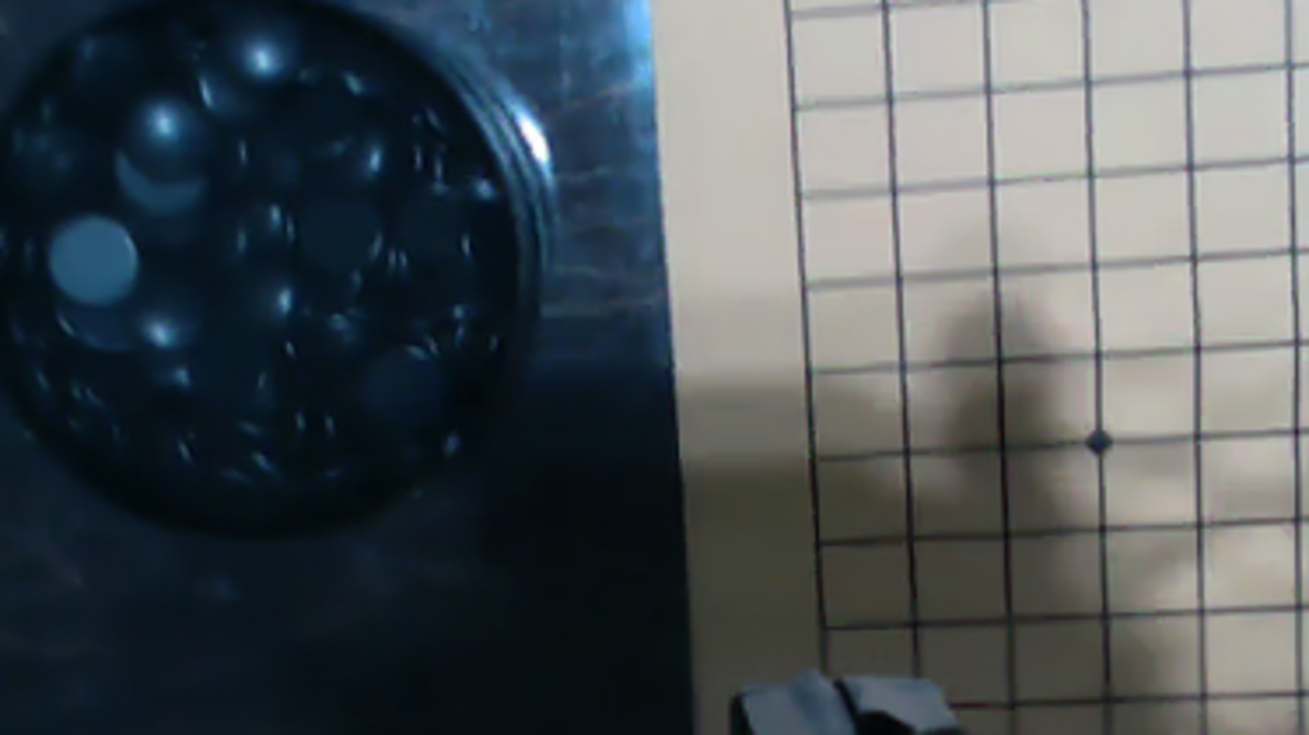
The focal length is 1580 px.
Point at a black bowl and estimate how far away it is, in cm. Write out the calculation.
Location: (264, 208)
Opposite edges: (145, 512), (361, 14)
Span in pixels = √((361 - 145)² + (512 - 14)²) = 543 px
True span ≈ 12.4 cm
Distance from the camera = focal length · true span / span in pixels = 1580 · 12.4 / 543 = 36.1 cm
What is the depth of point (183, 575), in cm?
42.3
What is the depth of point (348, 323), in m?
0.370
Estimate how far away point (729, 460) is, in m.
0.408
